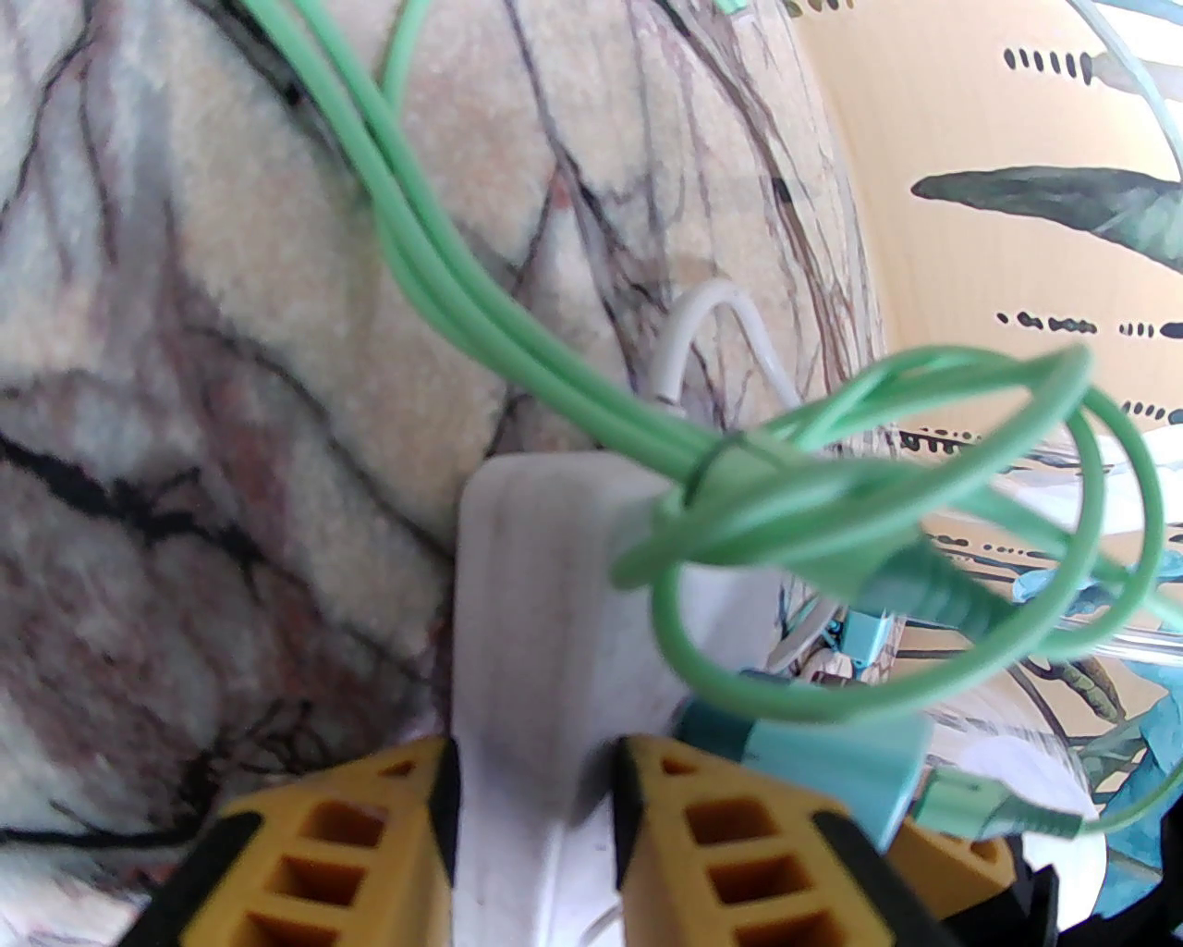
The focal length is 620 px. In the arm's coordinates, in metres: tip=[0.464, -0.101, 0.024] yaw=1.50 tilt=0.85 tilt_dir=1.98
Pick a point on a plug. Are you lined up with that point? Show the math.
Plug: at (815, 757)
Spot straight below the gripper: (507, 740)
Error right in the picture ≈ 0.026 m
Error up in the picture ≈ -0.001 m
Picture right, in the arm's axes = (cos(yaw), sin(yaw)) = (cos(1.50), sin(1.50)) = (0.071, 0.997)
Picture up, in the arm's axes = (-sin(yaw), cos(yaw)) = (-0.997, 0.071)
Move = error right · picture right + error up · picture up = 0.026 · (0.071, 0.997) + (-0.001) · (-0.997, 0.071) = (0.003, 0.026) m
Target = tip + move = (0.464, -0.101) + (0.003, 0.026) = (0.467, -0.075) m
Length of the move = √(0.003² + 0.026²) = 0.026 m
Lined up (within 0.02 m)? 0.026 ≥ 0.02, so no
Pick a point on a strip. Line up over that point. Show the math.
Strip: at (546, 629)
Spot straight below the gripper: (507, 740)
Error right in the picture ≈ 0.000 m
Error up in the picture ≈ 0.022 m
Picture right, in the arm's axes = (cos(yaw), sin(yaw)) = (cos(1.50), sin(1.50)) = (0.071, 0.997)
Picture up, in the arm's axes = (-sin(yaw), cos(yaw)) = (-0.997, 0.071)
Move = error right · picture right + error up · picture up = 0.000 · (0.071, 0.997) + 0.022 · (-0.997, 0.071) = (-0.022, 0.002) m
Target = tip + move = (0.464, -0.101) + (-0.022, 0.002) = (0.442, -0.099) m
Length of the move = √((-0.022)² + 0.002²) = 0.022 m
Lined up before moving (within 0.02 m)? 0.022 ≥ 0.02, so no
